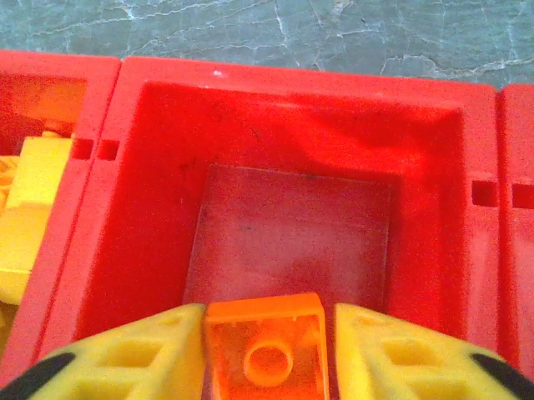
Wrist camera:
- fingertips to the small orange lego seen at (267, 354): 1 cm
